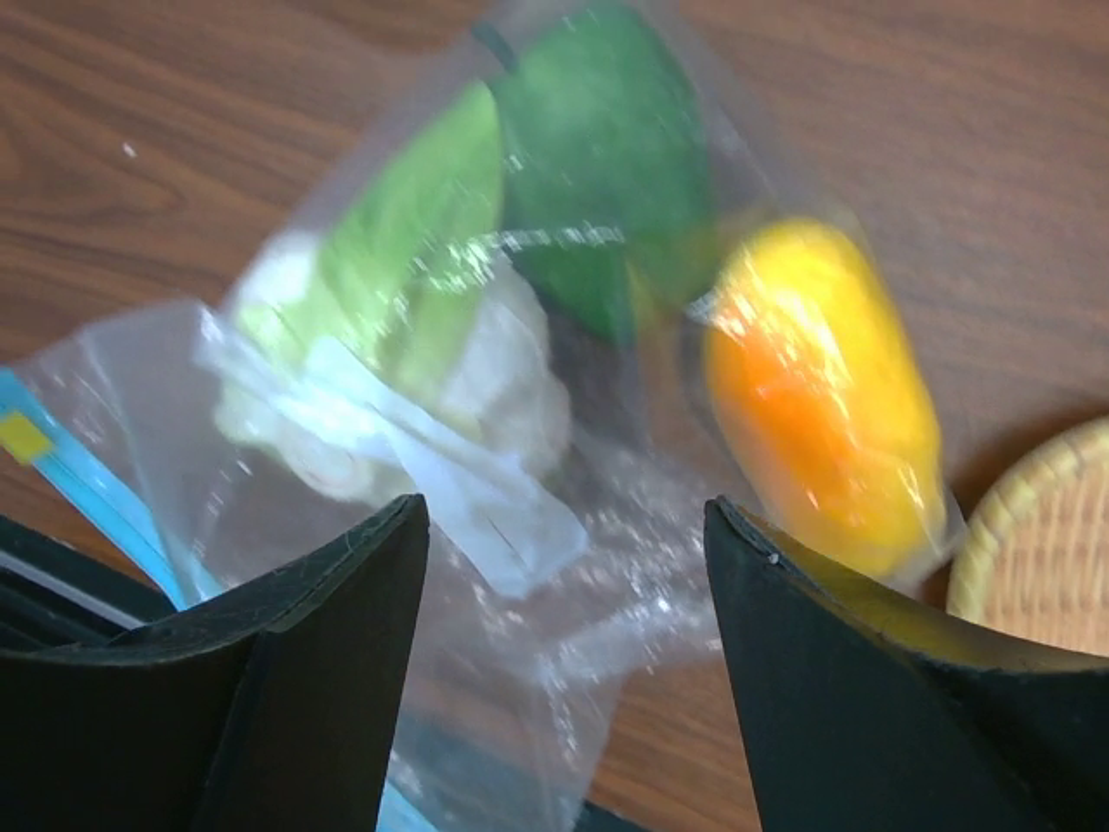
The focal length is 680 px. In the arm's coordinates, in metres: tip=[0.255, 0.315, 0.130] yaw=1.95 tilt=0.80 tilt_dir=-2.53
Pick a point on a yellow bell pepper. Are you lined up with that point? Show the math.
Yellow bell pepper: pixel (822, 403)
Spot straight below the gripper: (631, 446)
Offset right in the picture ≈ 0.060 m
Offset up in the picture ≈ 0.020 m
Picture right, in the arm's axes = (cos(yaw), sin(yaw)) = (cos(1.95), sin(1.95)) = (-0.370, 0.929)
Picture up, in the arm's axes = (-sin(yaw), cos(yaw)) = (-0.929, -0.370)
Move = offset right * picture right + offset up * picture up = 0.060 * (-0.370, 0.929) + 0.020 * (-0.929, -0.370) = (-0.041, 0.048) m
Target = tip + move = (0.255, 0.315) + (-0.041, 0.048) = (0.214, 0.363) m
Distance to move = sqrt((-0.041)^2 + 0.048^2) = 0.063 m
Lined up (within 0.02 m)? 0.063 >= 0.02, so no
